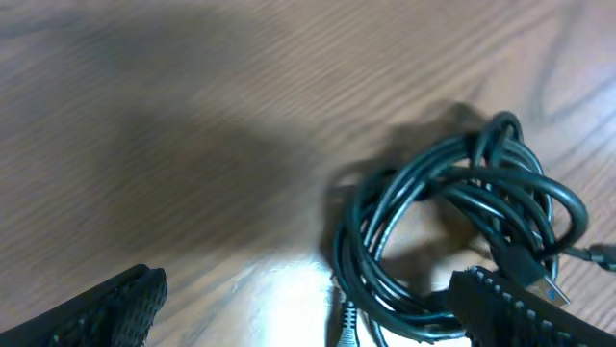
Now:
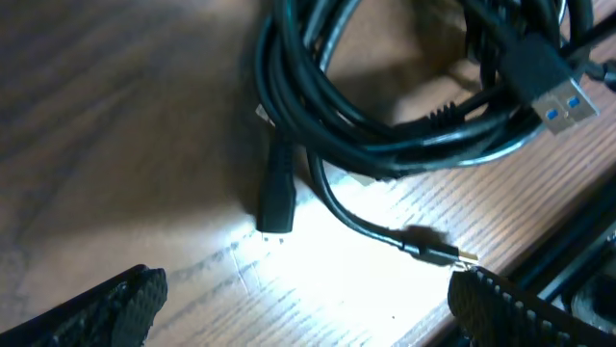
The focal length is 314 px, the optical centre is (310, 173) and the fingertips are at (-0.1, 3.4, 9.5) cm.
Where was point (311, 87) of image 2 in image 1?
[370, 275]
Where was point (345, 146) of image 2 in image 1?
[392, 318]
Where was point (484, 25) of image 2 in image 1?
[483, 232]
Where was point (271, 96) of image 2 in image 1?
[343, 274]
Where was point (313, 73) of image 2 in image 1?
[372, 266]
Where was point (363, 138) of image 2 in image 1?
[407, 307]
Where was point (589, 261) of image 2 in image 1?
out of view
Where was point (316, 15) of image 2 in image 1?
[372, 227]
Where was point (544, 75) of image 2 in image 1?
[526, 272]
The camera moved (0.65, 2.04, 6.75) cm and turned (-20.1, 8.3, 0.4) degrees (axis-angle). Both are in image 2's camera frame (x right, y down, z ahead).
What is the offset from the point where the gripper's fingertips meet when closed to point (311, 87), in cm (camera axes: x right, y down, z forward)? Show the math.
In image 1: (370, 275)
Lens distortion: small
Corrected for the turn = (370, 275) rotated by (20.1, -8.3, -0.4) degrees = (322, 160)
Parallax in y = 160 - 87 = 73 px
Pixels from centre = 160 - 173 = -13 px
Depth = (focal length · move down - pixels from centre · move ahead) / parallax = (314 · 2.04 - (-13) · 6.75) / 73 = (640.56 - (-87.75)) / 73 = 728.31 / 73 = 10.0 cm
Right of the camera = (x - centre x) · depth / focal length = (311 - 310) · 10.0 / 314 = 0.0 cm
Down from the camera = (y - centre y) · depth / focal length = (87 - 173) · 10.0 / 314 = -2.7 cm
From the fingertips = (right, down, depth) - fingertips = (0.0, -2.7, 10.0) - (-0.1, 3.4, 9.5) = (0.1, -6.1, 0.5) cm
Between the fingers? no
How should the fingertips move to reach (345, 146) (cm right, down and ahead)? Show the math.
In image 1: (392, 318)
Lens distortion: small
Corrected for the turn = (392, 318) rotated by (20.1, -8.3, -0.4) degrees = (340, 196)
Parallax in y = 196 - 146 = 50 px
Pixels from centre = 196 - 173 = 23 px
Depth = (focal length · move down - pixels from centre · move ahead) / parallax = (314 · 2.04 - 23 · 6.75) / 50 = (640.56 - 155.25) / 50 = 485.31 / 50 = 9.7 cm
Right of the camera = (x - centre x) · depth / focal length = (345 - 310) · 9.7 / 314 = 1.1 cm
Down from the camera = (y - centre y) · depth / focal length = (146 - 173) · 9.7 / 314 = -0.8 cm
From the fingertips = (right, down, depth) - fingertips = (1.1, -0.8, 9.7) - (-0.1, 3.4, 9.5) = (1.2, -4.2, 0.2) cm
Between the fingers? no
